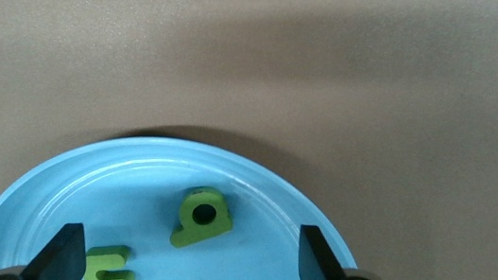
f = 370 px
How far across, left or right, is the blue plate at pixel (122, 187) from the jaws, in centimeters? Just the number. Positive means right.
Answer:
-3.6
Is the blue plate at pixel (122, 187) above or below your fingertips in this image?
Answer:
above
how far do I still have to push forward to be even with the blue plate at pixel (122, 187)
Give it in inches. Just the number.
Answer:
0.8
